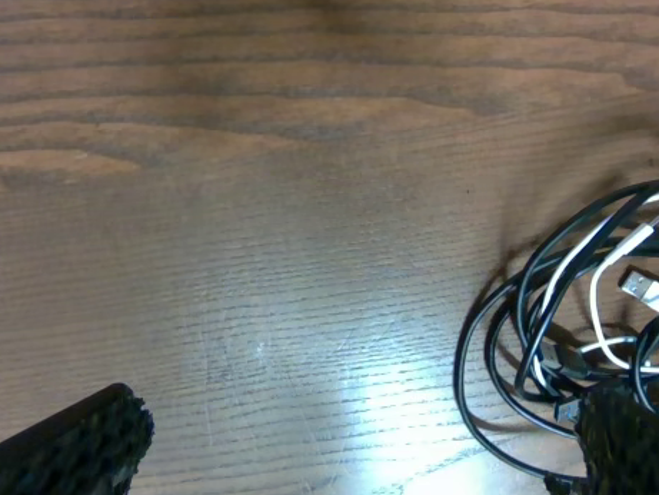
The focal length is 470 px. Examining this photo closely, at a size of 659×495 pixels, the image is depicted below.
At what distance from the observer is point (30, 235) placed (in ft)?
0.736

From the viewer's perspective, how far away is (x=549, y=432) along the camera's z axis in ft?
0.856

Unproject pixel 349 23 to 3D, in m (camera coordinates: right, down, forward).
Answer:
(0.009, -0.102, 0.212)

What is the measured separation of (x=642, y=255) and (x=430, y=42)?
0.158 meters

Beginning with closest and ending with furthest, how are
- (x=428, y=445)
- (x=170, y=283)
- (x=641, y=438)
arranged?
(x=641, y=438) < (x=170, y=283) < (x=428, y=445)

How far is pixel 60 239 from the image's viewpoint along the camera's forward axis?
8.87 inches

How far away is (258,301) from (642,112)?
219 mm

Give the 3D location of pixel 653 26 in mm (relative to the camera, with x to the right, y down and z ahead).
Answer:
(161, -110, 217)

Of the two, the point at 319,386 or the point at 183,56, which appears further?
the point at 319,386

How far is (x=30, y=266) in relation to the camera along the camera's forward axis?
0.227 m

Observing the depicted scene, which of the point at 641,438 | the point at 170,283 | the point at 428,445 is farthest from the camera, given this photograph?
the point at 428,445

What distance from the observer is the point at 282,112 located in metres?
0.218

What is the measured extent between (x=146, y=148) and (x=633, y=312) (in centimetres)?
26.9

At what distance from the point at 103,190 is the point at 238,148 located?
0.212ft

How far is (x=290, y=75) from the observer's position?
0.215m

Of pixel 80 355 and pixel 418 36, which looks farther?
pixel 80 355

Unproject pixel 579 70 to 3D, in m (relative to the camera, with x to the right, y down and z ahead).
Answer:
(0.124, -0.087, 0.220)

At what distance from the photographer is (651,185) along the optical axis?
0.188 meters

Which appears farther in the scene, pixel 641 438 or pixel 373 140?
pixel 373 140

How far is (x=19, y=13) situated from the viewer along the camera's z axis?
206 millimetres

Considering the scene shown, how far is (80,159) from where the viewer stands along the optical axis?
21.8 centimetres

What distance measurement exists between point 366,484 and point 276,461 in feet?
0.175

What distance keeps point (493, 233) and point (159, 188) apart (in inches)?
6.52
